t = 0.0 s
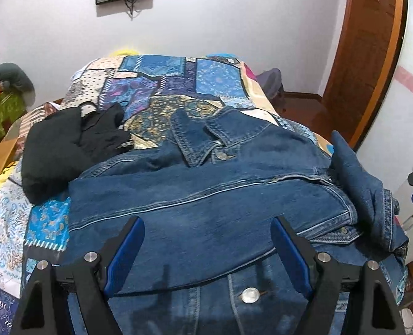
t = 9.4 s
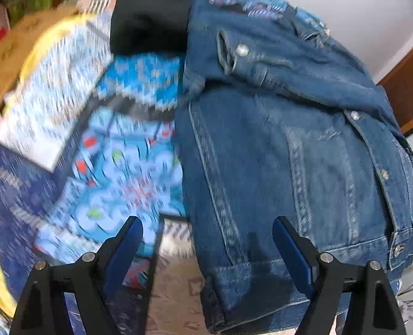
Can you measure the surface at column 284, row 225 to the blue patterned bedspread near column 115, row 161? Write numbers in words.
eighteen centimetres
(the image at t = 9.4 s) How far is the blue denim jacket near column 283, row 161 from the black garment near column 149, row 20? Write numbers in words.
twenty-eight centimetres
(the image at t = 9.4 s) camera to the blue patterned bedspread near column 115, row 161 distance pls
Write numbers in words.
twenty centimetres
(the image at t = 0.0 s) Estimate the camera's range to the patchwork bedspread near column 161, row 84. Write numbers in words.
fifty-eight centimetres
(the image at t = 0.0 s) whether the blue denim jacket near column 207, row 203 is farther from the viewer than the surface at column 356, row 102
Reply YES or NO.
NO
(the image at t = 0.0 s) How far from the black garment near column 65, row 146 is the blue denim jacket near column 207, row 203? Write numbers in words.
thirty centimetres
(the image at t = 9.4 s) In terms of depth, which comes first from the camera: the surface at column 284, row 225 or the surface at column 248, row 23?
the surface at column 284, row 225
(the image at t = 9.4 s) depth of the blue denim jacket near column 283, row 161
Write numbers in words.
sixteen centimetres
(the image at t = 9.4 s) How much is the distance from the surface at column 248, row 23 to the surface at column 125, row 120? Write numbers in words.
twenty-five centimetres
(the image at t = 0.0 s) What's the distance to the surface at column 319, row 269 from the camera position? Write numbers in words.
six centimetres
